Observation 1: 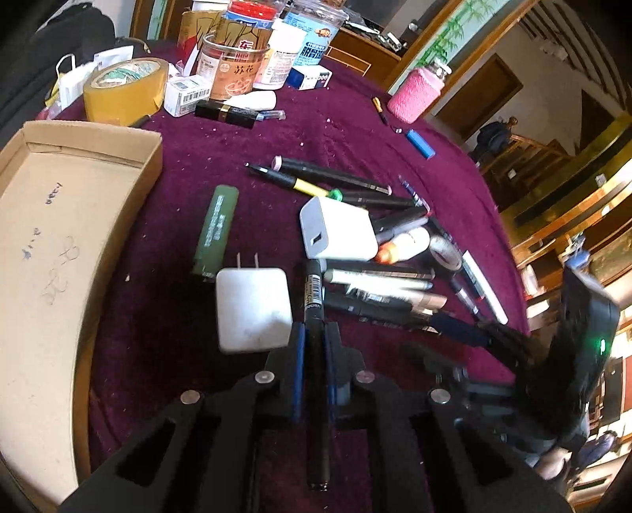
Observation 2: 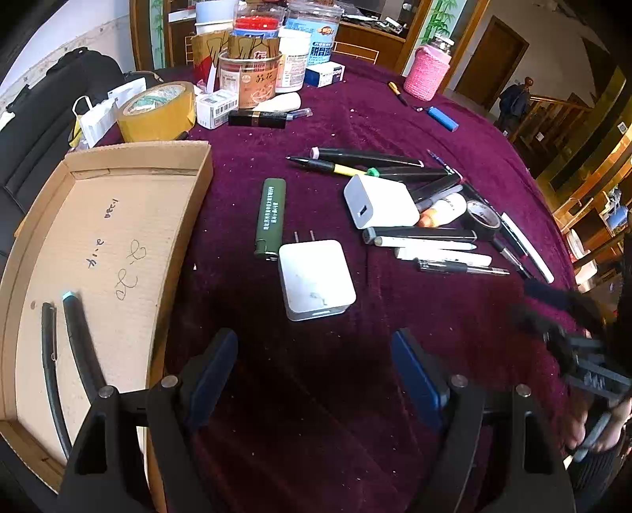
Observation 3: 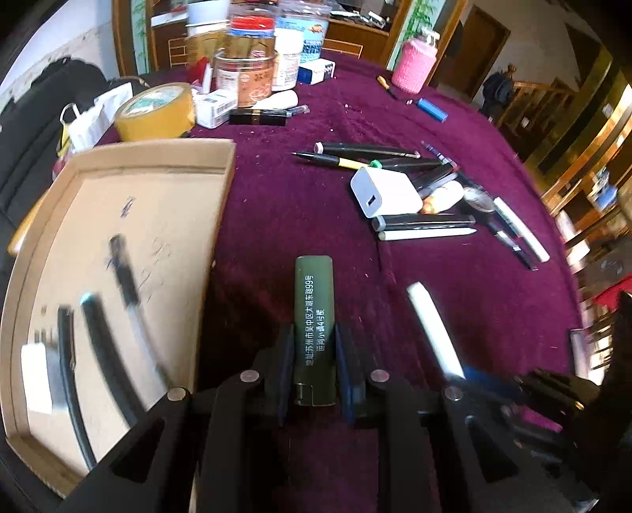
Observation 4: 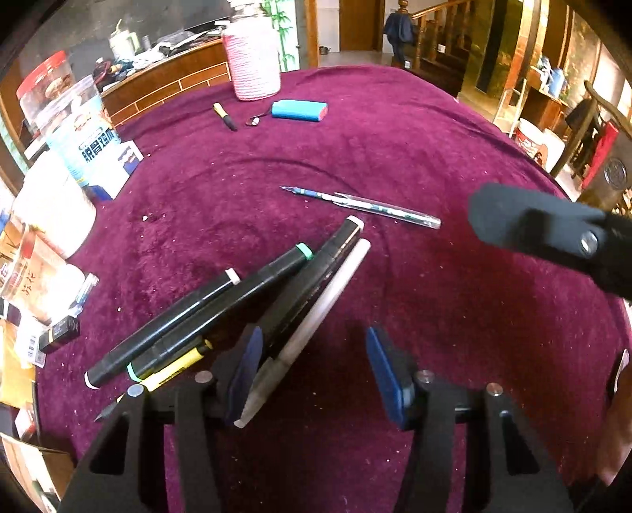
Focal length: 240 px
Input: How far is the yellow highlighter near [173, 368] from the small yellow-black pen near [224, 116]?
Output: 320 mm
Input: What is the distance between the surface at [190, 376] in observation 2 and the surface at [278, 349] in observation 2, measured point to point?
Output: 88 mm
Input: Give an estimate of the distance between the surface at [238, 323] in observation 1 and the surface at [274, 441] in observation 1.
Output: 84 mm
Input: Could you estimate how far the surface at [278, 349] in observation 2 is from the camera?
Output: 157 mm
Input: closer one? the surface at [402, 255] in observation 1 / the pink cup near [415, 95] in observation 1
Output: the surface at [402, 255] in observation 1
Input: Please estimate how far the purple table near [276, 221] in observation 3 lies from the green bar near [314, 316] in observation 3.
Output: 110 mm
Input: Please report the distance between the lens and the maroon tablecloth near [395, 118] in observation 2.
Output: 347 mm
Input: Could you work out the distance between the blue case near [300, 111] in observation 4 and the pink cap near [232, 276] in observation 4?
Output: 232 mm
